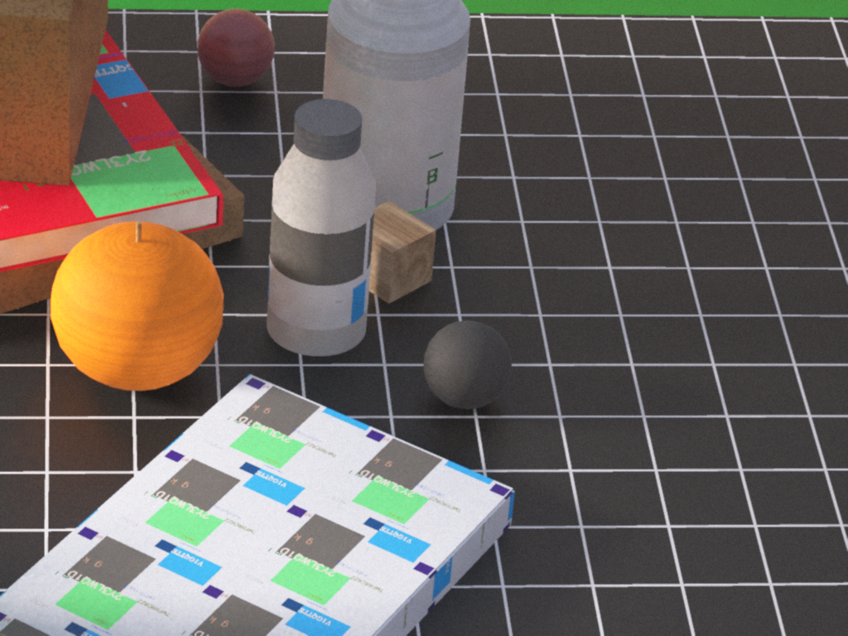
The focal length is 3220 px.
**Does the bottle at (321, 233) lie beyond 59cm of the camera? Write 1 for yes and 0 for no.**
1

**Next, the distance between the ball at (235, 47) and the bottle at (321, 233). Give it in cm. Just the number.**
22

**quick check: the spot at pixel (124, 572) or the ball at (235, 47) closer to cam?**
spot at pixel (124, 572)

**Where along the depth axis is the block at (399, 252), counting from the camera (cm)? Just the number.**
150

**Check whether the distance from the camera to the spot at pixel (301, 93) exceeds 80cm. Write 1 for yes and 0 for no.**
1

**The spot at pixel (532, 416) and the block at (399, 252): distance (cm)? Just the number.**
11

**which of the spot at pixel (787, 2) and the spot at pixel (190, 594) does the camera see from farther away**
spot at pixel (787, 2)

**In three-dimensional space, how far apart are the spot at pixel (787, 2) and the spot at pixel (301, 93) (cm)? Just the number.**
163

